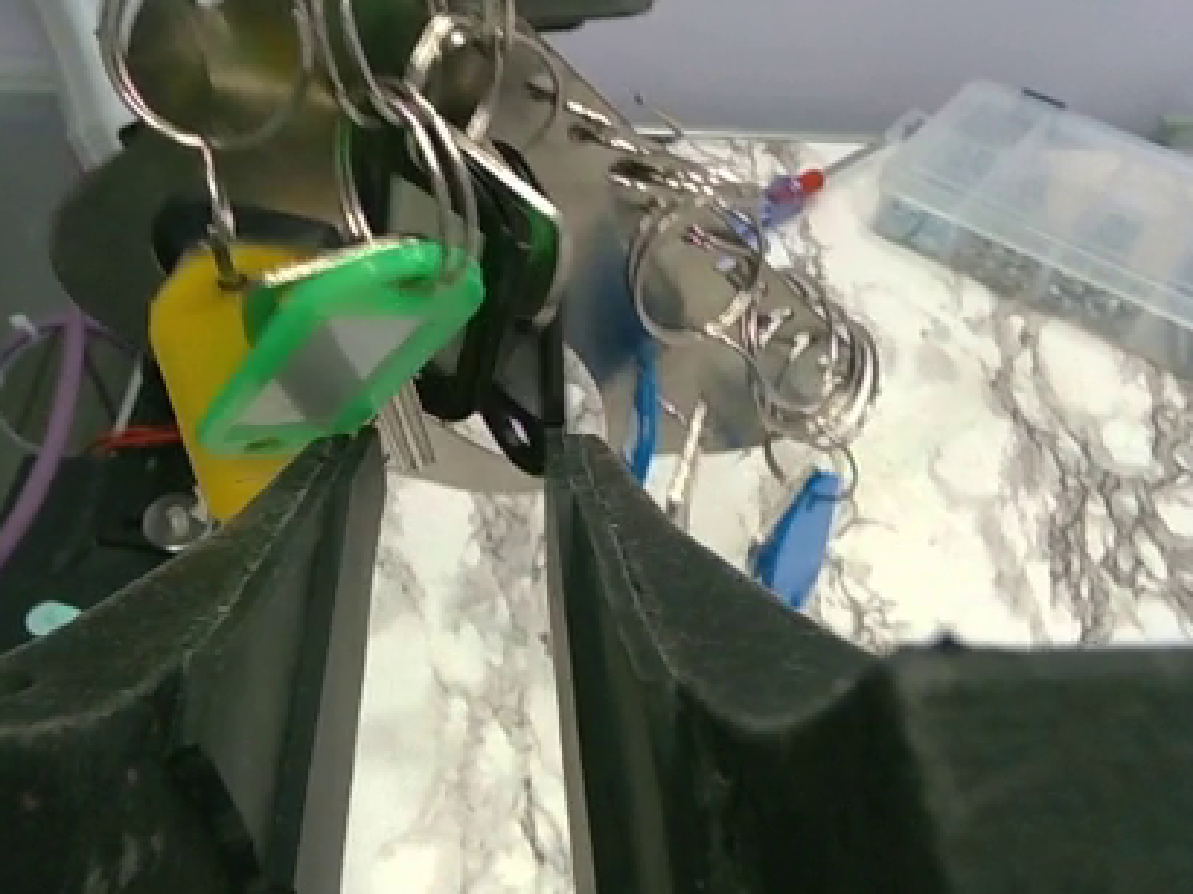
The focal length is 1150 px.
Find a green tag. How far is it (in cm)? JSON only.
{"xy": [347, 324], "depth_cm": 12.5}
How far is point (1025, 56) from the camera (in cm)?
74.3
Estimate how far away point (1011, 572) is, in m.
0.478
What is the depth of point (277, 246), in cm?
13.5
